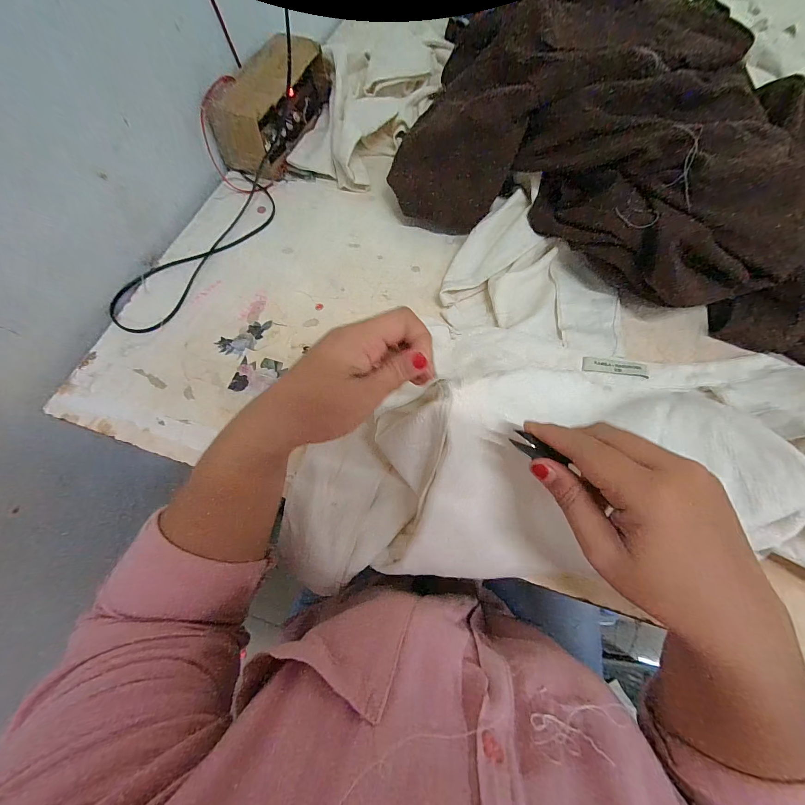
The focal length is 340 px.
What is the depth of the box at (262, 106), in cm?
47.1
